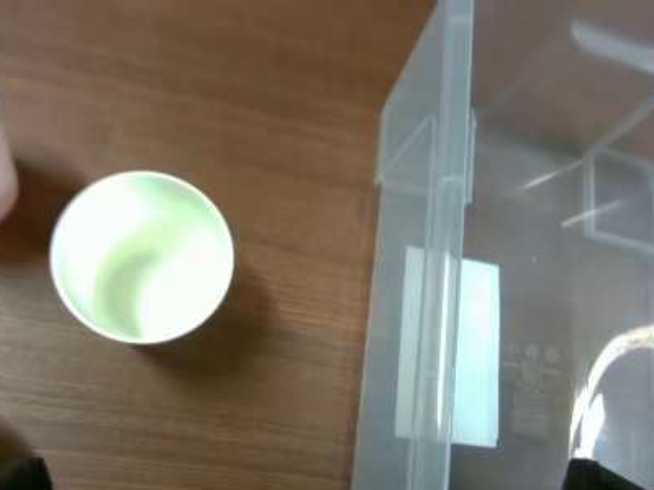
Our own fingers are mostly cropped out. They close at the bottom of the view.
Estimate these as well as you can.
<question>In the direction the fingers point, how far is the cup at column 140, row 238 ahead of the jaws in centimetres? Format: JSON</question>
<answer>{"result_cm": 21.0}</answer>
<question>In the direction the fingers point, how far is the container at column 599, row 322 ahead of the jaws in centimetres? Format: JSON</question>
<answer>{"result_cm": 26.3}</answer>
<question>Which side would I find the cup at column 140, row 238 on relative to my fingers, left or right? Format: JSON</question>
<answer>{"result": "left"}</answer>
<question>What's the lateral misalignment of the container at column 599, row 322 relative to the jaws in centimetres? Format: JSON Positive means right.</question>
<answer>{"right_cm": 21.0}</answer>
